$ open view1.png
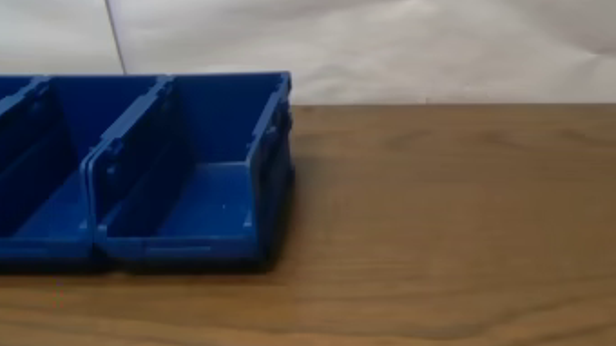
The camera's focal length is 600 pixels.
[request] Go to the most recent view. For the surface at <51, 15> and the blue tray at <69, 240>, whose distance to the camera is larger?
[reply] The surface at <51, 15>.
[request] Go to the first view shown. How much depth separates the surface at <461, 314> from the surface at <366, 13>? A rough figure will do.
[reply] 9 in.
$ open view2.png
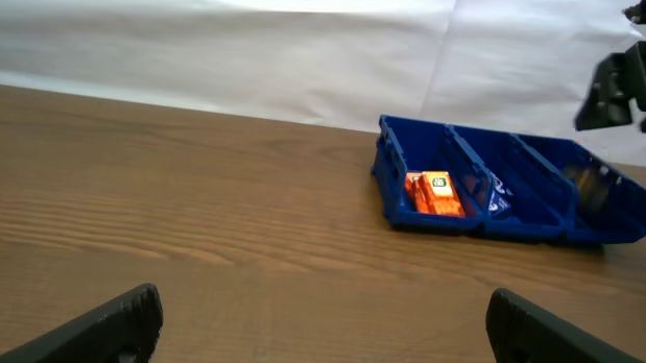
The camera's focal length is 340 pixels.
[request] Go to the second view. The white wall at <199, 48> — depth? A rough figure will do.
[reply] 22 in.
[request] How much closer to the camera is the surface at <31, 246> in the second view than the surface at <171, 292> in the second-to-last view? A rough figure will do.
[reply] 4 in.
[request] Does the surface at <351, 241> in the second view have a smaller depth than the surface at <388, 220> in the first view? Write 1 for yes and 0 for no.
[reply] 1
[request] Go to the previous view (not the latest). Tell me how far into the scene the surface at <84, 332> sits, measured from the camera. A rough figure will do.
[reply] 14 in.
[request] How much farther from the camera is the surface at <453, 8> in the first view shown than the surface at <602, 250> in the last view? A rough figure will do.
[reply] 5 in.
